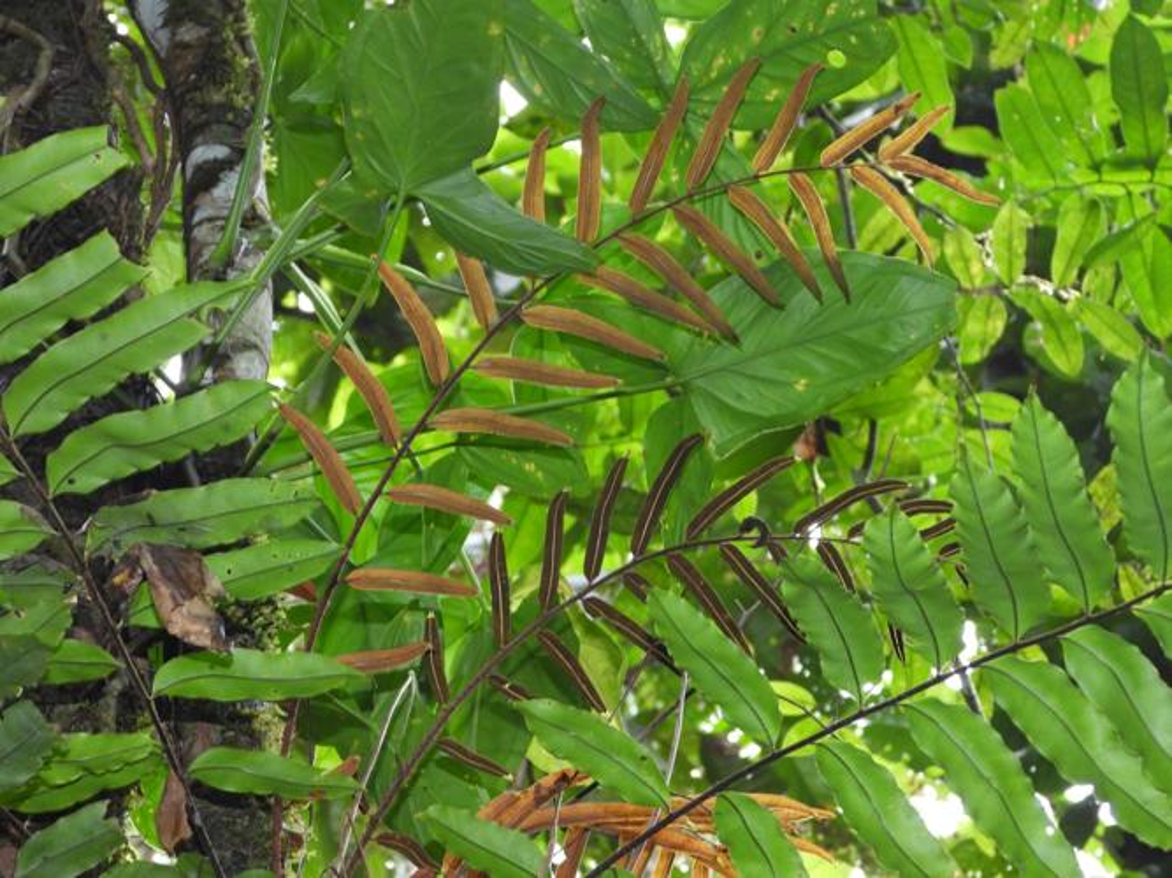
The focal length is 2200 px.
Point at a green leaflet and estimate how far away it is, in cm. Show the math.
Position in the image: (202, 515)
Edge pixels: (88, 532), (317, 497)
Apparent size = √((317 - 88)² + (532 - 497)²) = 232 px
True size ≈ 9.5 cm
Distance = focal length · true size / apparent size = 2200 · 9.5 / 232 = 90.1 cm
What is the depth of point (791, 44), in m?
1.163
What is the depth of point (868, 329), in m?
1.077
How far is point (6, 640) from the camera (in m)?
0.861
